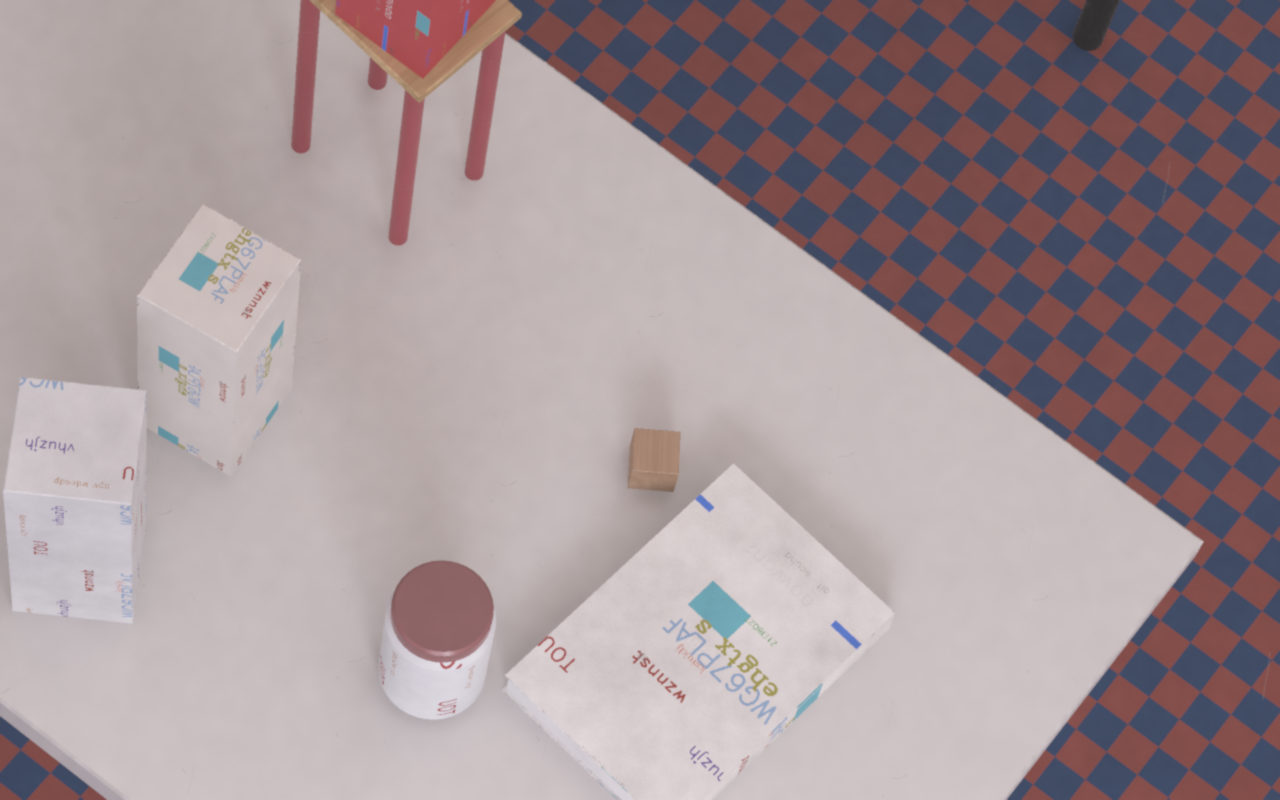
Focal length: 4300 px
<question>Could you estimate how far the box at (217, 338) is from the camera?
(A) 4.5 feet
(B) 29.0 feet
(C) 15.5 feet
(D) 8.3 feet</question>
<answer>D</answer>
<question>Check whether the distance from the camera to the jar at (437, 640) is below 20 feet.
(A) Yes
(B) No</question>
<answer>A</answer>
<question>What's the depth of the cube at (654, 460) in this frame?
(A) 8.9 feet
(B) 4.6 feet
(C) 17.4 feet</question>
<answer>A</answer>
